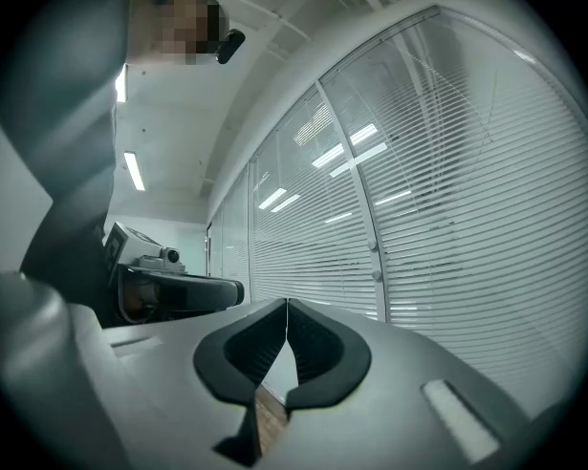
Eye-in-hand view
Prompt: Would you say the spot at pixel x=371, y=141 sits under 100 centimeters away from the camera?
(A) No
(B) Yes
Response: (B)

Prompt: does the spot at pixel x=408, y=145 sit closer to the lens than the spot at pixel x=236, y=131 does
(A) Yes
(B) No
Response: (A)

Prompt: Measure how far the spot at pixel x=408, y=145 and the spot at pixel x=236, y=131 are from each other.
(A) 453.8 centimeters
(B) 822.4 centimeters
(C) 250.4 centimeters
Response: (C)

